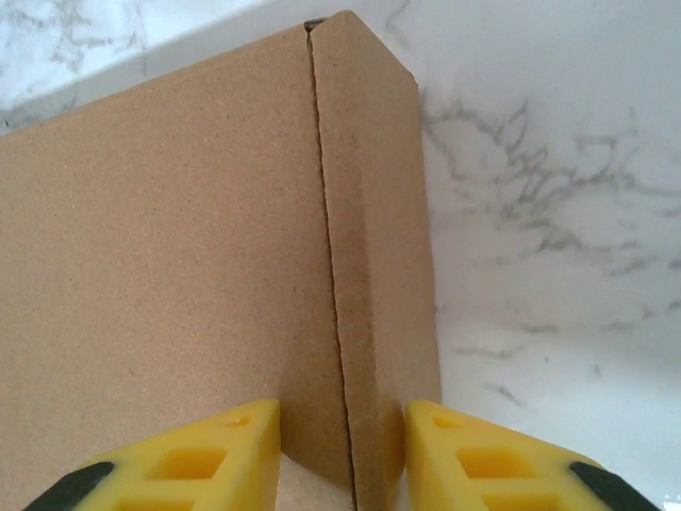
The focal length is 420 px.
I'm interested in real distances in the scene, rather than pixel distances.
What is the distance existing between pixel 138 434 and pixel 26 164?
8.8 cm

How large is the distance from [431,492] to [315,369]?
0.033 m

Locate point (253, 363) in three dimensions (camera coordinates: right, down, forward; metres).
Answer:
(-0.020, 0.024, 0.096)

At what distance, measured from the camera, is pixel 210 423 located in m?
0.078

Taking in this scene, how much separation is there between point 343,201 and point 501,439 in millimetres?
52

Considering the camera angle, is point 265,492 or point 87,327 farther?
point 87,327

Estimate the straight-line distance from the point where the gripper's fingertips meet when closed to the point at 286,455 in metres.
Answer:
0.015

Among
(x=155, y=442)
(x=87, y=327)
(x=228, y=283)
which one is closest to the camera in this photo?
(x=155, y=442)

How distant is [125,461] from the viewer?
0.211ft

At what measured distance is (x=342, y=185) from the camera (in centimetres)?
8.3

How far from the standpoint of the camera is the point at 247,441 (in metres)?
0.071

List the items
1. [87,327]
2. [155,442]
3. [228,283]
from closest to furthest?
1. [155,442]
2. [228,283]
3. [87,327]

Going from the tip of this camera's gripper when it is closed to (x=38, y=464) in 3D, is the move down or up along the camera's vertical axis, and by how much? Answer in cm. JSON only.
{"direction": "down", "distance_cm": 3.5}

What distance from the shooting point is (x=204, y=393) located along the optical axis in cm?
10.4

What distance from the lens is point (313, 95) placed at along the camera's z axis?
8.3 cm

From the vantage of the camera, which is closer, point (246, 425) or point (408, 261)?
point (246, 425)

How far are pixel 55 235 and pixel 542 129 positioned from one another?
14.1 cm

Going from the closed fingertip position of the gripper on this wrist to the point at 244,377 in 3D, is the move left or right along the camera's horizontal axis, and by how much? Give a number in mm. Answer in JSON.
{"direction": "left", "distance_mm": 23}

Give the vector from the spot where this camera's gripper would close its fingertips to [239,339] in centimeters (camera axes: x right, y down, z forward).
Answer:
(-2.4, -1.7, 0.4)

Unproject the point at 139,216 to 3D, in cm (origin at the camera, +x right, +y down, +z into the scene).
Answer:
(-5.2, -1.1, 10.8)

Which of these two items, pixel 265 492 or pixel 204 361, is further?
pixel 204 361

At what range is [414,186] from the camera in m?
0.113

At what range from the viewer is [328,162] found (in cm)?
8.3

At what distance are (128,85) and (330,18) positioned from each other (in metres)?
0.133

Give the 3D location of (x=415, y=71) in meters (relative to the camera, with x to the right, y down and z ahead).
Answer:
(0.022, -0.055, 0.122)

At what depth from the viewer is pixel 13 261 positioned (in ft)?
0.446

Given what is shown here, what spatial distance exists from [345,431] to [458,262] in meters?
0.059
